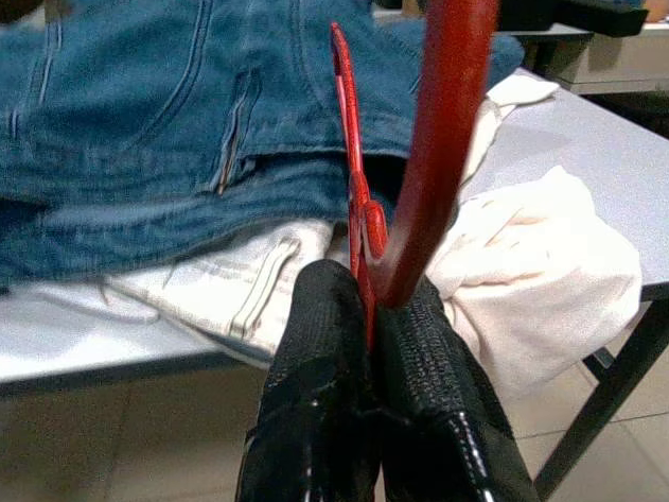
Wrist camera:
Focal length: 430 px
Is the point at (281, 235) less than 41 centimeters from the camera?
Yes.
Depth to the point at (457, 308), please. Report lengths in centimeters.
24.0 centimeters.
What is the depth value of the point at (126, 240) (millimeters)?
228 millimeters.
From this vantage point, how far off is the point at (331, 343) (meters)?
0.063 meters.
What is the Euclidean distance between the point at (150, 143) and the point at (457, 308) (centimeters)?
21.2 centimeters.
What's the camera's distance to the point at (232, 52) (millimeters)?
297 millimeters.
